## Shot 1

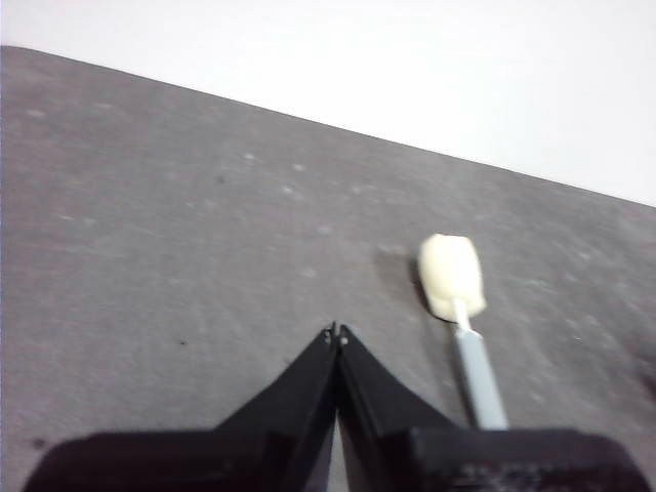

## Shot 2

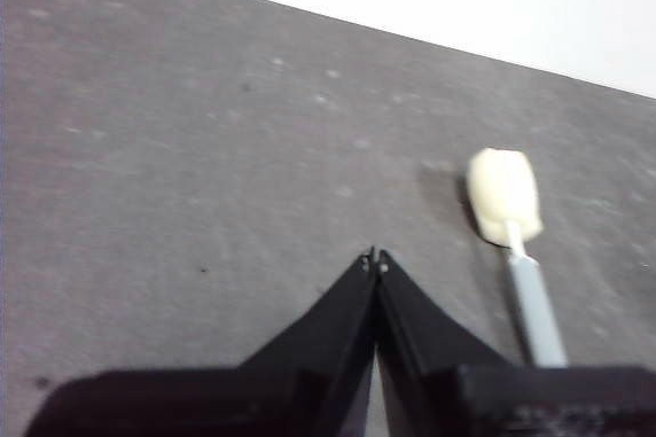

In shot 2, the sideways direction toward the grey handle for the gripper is right.
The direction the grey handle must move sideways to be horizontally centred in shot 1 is left.
